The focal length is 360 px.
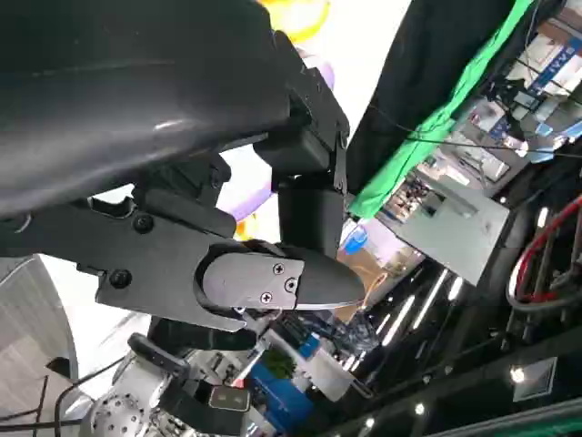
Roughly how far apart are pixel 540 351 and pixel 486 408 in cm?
63.0

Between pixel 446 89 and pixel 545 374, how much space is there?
2.01 metres

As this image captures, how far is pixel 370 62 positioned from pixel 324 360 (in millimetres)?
4179

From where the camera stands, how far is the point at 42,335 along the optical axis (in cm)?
138.3

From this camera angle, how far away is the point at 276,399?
170.69 inches

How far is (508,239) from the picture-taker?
3646mm

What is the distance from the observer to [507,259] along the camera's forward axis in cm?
341.9

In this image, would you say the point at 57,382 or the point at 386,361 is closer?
the point at 57,382

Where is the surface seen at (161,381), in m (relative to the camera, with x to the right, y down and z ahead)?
(-0.133, 0.160, 0.352)

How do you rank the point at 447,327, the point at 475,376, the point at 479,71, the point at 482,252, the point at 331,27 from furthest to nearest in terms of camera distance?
the point at 447,327 → the point at 475,376 → the point at 482,252 → the point at 479,71 → the point at 331,27

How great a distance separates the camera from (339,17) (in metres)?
0.35

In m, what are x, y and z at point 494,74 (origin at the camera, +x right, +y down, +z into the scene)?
(0.603, -0.445, 1.078)

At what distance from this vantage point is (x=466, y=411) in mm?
2617

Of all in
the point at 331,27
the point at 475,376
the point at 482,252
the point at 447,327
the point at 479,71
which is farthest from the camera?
the point at 447,327

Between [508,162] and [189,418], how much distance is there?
212.66 inches

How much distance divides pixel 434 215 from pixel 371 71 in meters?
0.97

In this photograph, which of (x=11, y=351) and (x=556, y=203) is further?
(x=556, y=203)

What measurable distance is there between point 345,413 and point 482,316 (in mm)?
2114

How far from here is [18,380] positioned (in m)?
1.44

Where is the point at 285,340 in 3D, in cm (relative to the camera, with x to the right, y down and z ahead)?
(-12.6, 140.8, 418.7)

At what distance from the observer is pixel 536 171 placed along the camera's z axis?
4.16 m

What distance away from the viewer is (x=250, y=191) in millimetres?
418

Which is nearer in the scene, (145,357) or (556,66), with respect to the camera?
(145,357)
